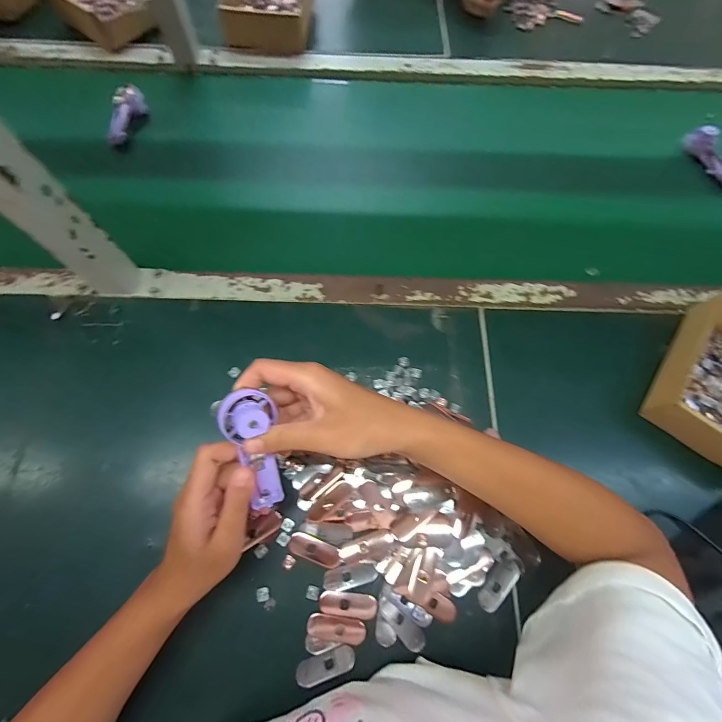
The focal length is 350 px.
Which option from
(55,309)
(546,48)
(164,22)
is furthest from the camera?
(546,48)

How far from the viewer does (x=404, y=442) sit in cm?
25.4

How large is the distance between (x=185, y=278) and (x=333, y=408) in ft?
1.01

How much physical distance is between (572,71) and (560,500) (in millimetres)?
717

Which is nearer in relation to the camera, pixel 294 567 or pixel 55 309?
pixel 294 567

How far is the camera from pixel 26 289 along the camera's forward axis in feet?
1.39

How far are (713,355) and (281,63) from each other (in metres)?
0.78

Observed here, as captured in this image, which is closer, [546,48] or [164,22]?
[164,22]

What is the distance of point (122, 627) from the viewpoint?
262 millimetres

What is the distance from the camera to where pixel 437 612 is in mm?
316

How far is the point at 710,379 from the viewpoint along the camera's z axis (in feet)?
1.30

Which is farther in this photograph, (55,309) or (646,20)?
(646,20)

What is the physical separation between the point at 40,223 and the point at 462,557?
1.606ft

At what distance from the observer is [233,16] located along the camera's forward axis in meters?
0.57

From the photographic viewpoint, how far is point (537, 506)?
0.915 ft

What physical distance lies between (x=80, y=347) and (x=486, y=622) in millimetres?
509

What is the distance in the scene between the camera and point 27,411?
39.2cm

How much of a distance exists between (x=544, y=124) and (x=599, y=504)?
0.73m

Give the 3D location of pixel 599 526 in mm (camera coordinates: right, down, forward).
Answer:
(186, 129, 275)

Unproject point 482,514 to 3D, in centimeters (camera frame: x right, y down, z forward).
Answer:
(12.0, 15.1, 34.7)

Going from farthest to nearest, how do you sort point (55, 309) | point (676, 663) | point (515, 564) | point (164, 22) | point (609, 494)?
1. point (164, 22)
2. point (55, 309)
3. point (515, 564)
4. point (609, 494)
5. point (676, 663)

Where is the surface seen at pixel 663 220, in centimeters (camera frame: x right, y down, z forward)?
(52.0, -24.2, 60.7)

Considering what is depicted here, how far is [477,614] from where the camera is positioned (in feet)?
1.05
